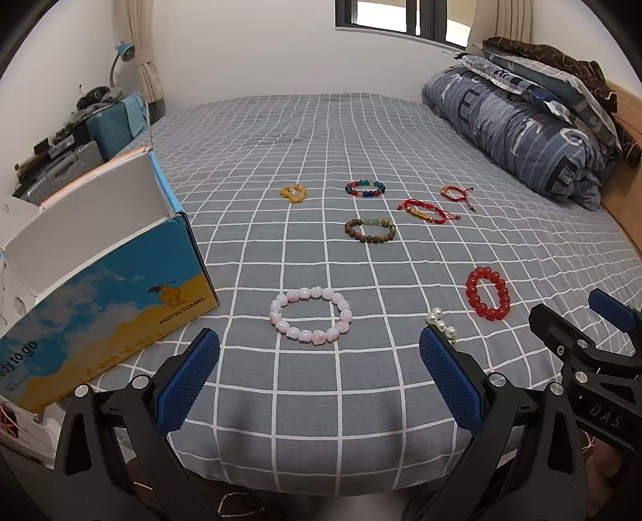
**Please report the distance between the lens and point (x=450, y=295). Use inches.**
9.7 inches.

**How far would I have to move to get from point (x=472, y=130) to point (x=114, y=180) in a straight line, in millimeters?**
1053 millimeters.

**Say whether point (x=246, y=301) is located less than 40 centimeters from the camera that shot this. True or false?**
True.

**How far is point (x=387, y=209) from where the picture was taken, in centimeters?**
36.1 centimeters.

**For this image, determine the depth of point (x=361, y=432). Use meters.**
0.151 meters.

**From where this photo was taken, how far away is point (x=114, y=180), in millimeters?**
254 millimeters.

